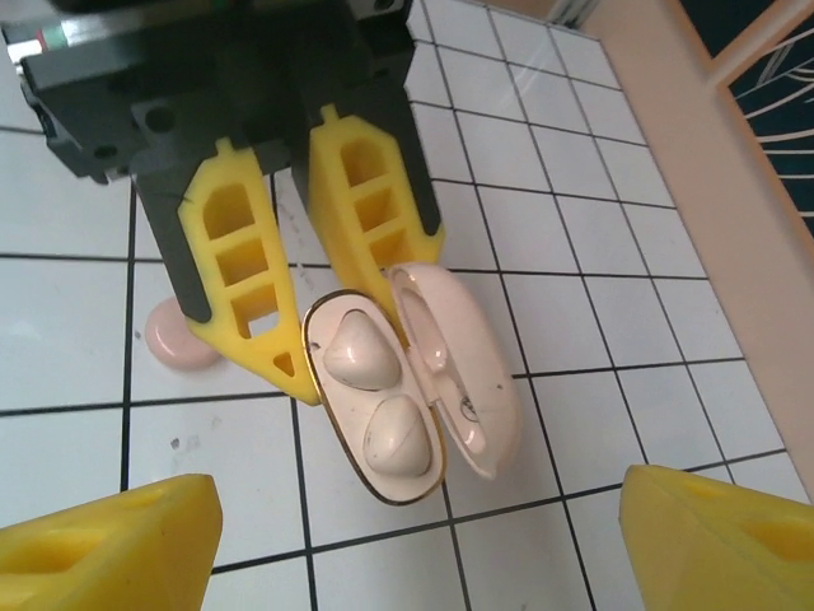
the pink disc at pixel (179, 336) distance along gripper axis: 8.5in.
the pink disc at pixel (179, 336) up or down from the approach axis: Down.
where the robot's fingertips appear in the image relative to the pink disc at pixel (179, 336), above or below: Below.
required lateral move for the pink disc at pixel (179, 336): Left.
